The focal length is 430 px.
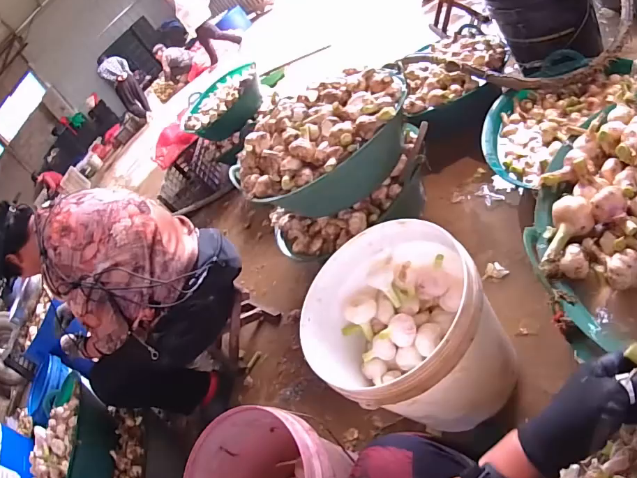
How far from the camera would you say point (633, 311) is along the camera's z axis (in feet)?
1.359

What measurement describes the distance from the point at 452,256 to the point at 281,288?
0.841 meters

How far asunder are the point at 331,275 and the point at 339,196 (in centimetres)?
39.0

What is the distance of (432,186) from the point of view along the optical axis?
4.361 feet

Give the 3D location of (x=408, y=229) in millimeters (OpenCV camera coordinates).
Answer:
(155, -17, 727)

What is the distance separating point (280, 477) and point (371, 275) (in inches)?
19.20

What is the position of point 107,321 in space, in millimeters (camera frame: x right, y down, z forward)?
(-582, 208, 1039)

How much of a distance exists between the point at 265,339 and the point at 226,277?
10.27 inches

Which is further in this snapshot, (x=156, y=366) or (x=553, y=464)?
(x=156, y=366)

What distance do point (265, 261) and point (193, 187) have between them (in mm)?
1024

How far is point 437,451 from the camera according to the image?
0.437 m

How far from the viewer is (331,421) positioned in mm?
1018

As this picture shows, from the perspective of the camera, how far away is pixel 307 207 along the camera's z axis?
121.8cm

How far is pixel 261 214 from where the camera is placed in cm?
184.5

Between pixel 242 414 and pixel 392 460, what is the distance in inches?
15.22

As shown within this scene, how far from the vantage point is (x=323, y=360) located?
71.3 centimetres

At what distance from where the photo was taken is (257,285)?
1551mm

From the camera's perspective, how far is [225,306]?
4.284ft

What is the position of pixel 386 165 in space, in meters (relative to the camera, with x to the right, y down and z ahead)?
(0.175, -0.195, 1.108)
